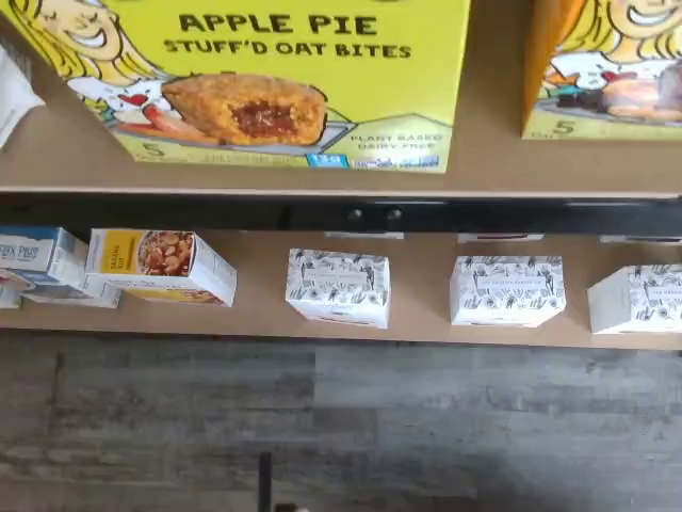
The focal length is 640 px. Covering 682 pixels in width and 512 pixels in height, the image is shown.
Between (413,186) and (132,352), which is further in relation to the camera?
(132,352)

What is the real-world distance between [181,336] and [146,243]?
290 mm

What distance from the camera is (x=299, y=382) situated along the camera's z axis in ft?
3.30

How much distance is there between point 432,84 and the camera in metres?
0.23

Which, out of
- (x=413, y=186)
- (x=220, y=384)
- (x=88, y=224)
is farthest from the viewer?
(x=220, y=384)

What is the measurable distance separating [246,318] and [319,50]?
773 millimetres

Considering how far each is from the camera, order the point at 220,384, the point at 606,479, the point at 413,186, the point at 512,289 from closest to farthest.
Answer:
1. the point at 413,186
2. the point at 512,289
3. the point at 606,479
4. the point at 220,384

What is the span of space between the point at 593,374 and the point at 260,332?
0.50 metres

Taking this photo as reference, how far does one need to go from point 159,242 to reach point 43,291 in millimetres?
222

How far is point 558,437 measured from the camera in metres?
0.95

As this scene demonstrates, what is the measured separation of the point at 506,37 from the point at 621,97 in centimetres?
8.2

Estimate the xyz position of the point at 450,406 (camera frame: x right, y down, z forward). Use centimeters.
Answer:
(15.2, 21.1, 97.4)

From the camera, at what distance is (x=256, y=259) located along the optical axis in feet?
3.24

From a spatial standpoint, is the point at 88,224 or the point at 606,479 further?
the point at 606,479

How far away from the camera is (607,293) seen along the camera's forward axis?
824mm

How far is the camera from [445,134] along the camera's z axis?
0.882 ft

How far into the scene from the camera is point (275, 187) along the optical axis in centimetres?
31.4

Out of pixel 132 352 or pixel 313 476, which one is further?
pixel 132 352

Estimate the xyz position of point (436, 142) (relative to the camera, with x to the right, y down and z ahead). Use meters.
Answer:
(0.037, -0.054, 0.276)

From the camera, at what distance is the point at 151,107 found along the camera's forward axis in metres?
0.27

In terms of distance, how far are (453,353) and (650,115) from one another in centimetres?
74.8

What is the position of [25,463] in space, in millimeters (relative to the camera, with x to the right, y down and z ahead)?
(-514, 309, 1022)

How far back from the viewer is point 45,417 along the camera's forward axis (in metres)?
1.03
